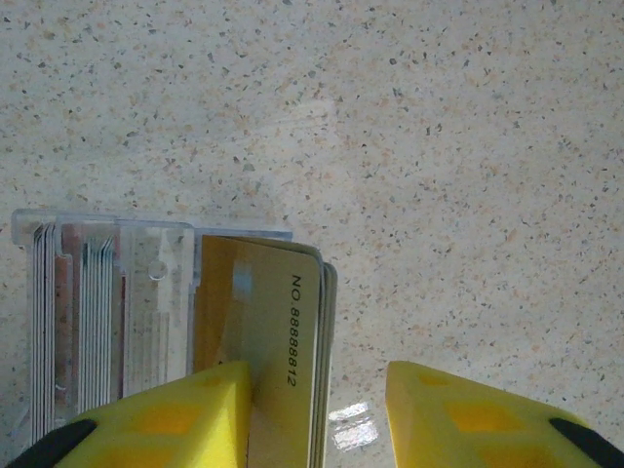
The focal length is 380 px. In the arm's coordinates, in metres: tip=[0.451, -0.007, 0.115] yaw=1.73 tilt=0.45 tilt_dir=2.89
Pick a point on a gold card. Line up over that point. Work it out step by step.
Gold card: at (263, 322)
Going straight down, the gripper lands at: (319, 379)
Gap right in the picture ≈ -0.013 m
Gap up in the picture ≈ 0.012 m
Picture right, in the arm's axes = (cos(yaw), sin(yaw)) = (cos(1.73), sin(1.73)) = (-0.159, 0.987)
Picture up, in the arm's axes = (-sin(yaw), cos(yaw)) = (-0.987, -0.159)
Move = gap right × picture right + gap up × picture up = -0.013 × (-0.159, 0.987) + 0.012 × (-0.987, -0.159) = (-0.010, -0.015) m
New position = tip + move = (0.451, -0.007) + (-0.010, -0.015) = (0.441, -0.022) m
Distance to move = √((-0.010)² + (-0.015)²) = 0.018 m
Lined up already (within 0.02 m)? 0.018 < 0.02, so yes
